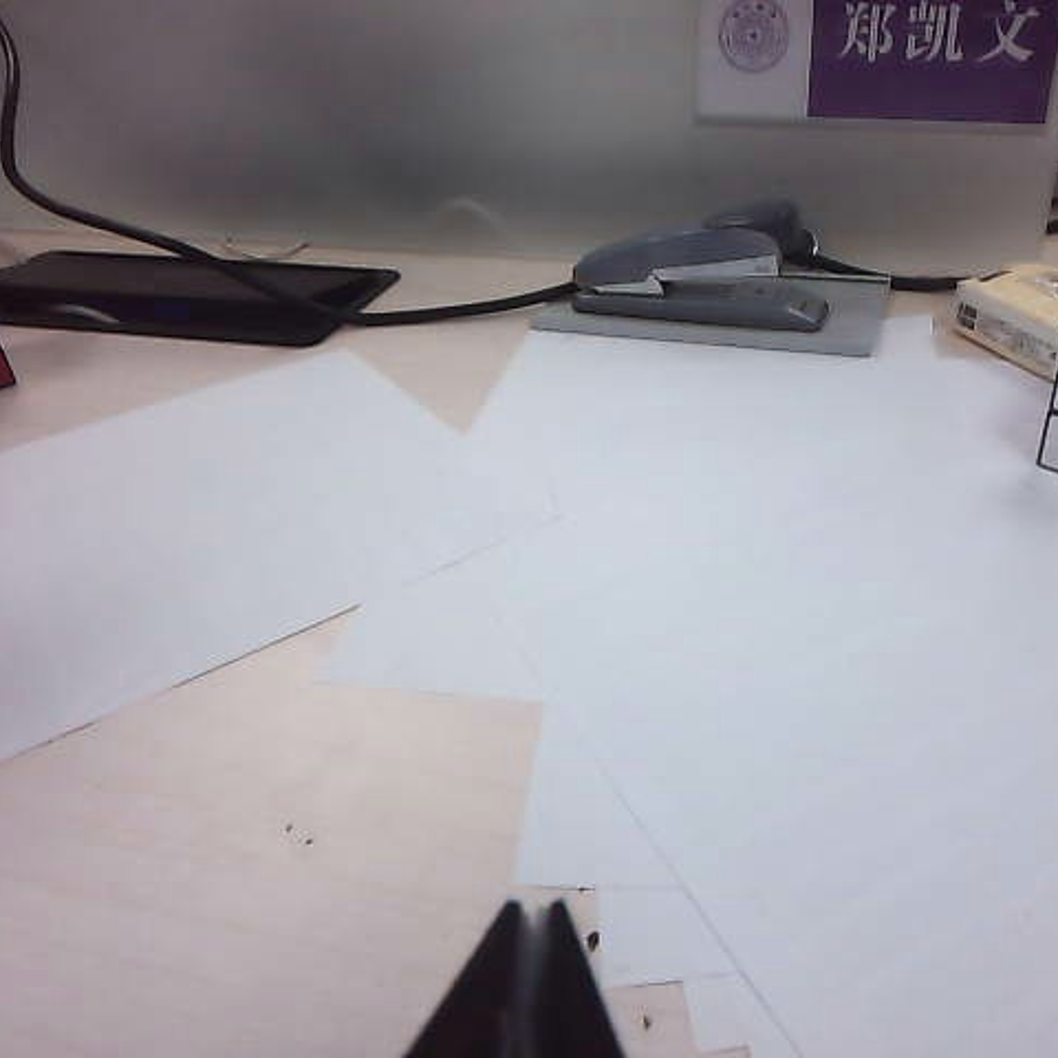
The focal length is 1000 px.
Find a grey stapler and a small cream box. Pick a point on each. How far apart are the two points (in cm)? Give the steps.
Grey stapler: at (706, 276), depth ~ 51.8 cm
Small cream box: at (1028, 314), depth ~ 45.9 cm
Difference in the image plane ~ 14.6 cm
Depth difference = 51.8 - 45.9 = 5.9 cm
Total distance = sqrt(difference in the image plane**2 + depth difference**2) = sqrt(14.6**2 + 5.9**2) = 15.7 cm
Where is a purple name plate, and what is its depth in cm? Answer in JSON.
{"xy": [933, 45], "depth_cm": 49.9}
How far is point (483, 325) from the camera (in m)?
0.546
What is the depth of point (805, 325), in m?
0.509
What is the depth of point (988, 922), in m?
0.239
